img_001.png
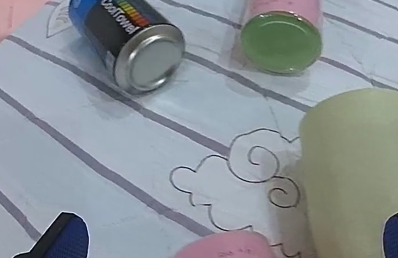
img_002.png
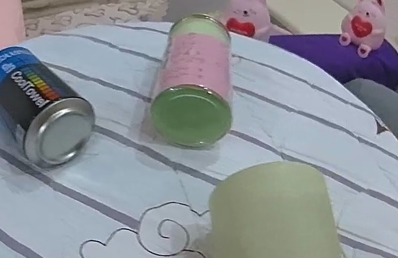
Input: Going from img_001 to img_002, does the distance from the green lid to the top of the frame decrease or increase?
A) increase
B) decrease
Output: A
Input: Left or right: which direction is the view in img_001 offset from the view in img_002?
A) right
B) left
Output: B
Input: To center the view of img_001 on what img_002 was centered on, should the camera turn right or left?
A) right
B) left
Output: A
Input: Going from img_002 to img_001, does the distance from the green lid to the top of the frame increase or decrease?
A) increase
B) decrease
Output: B
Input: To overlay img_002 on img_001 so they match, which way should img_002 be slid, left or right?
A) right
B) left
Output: A
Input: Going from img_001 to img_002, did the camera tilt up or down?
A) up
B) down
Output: A
